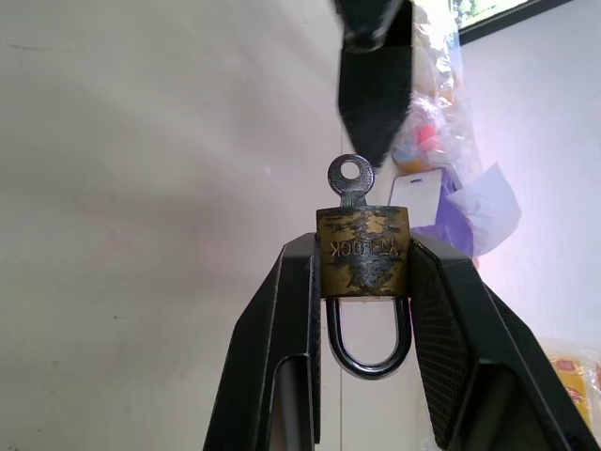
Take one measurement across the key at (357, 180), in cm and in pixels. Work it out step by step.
Physical size ≈ 1.3 cm
Edges: (328, 180), (374, 180)
Size in the image = 374 - 328 = 46 px
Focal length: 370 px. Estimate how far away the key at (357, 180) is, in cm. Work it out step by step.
Distance = focal length · physical size / size in the image = 370 · 1.3 / 46 = 10.5 cm
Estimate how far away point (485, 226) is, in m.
0.405
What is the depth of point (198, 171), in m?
0.207
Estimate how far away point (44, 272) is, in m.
0.135
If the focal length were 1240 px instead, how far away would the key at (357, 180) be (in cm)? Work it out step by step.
Distance = focal length · physical size / size in the image = 1240 · 1.3 / 46 = 35.0 cm
